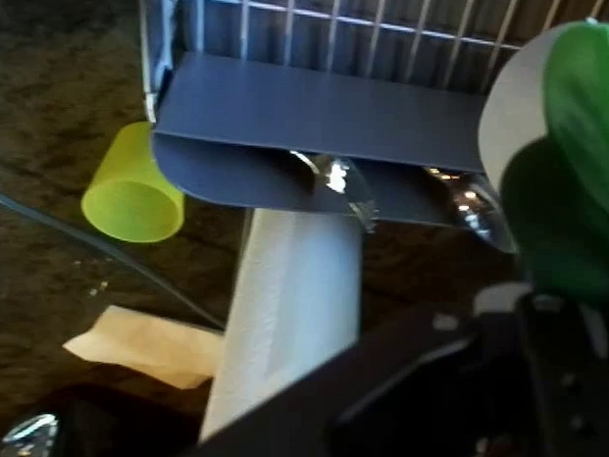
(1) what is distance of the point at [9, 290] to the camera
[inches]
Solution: 35.0in
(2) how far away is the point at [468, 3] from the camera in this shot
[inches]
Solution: 19.5in
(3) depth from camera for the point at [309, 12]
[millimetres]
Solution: 512mm
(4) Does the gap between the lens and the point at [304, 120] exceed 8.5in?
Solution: yes
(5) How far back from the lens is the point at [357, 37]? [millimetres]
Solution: 526mm
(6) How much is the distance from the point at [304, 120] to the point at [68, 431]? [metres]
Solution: 0.749m
